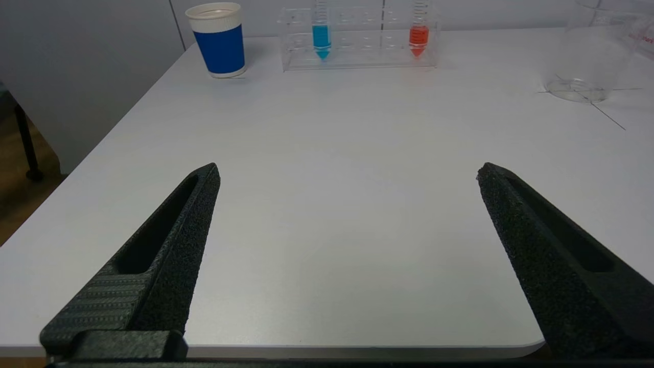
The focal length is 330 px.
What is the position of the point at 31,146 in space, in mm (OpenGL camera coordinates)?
(-1267, 150, -1417)

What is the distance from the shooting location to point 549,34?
0.612 m

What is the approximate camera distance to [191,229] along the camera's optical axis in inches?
3.69

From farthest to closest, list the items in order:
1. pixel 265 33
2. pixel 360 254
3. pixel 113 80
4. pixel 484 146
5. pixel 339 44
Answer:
pixel 113 80
pixel 265 33
pixel 339 44
pixel 484 146
pixel 360 254

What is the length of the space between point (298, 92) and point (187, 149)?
0.579 ft

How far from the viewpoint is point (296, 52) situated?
52.5 centimetres

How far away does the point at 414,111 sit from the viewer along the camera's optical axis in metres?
0.411

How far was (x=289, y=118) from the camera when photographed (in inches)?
16.20

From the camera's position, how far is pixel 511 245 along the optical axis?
101mm

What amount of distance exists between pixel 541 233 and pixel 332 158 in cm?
26.5

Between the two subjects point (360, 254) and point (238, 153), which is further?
point (238, 153)

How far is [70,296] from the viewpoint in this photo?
235mm

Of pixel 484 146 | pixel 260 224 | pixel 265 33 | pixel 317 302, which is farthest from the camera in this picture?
pixel 265 33

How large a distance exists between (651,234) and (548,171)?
8.8cm

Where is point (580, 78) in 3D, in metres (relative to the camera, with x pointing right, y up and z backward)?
(0.317, 0.126, -0.402)

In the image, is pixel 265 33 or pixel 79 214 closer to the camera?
pixel 79 214

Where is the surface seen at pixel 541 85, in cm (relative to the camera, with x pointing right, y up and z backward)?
(30.0, 13.2, -44.9)

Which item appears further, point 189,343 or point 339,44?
point 339,44

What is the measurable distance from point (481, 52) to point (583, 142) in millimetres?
271

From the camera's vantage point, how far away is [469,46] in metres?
0.575

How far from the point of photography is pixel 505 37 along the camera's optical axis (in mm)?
605

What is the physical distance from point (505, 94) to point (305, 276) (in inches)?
14.47

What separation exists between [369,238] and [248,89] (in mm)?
317
